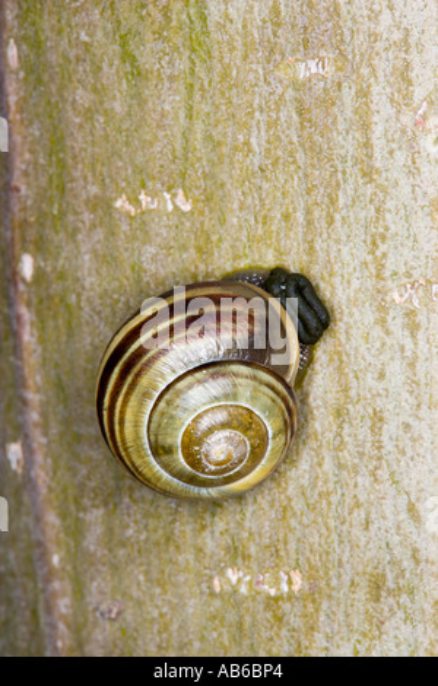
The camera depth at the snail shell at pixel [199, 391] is 8.5 centimeters.
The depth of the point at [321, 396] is 9.1 centimeters.
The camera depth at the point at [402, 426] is 8.9 centimeters.
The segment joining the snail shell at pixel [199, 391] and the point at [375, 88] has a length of 3.2 centimeters.
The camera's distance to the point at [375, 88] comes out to 8.6 centimeters.
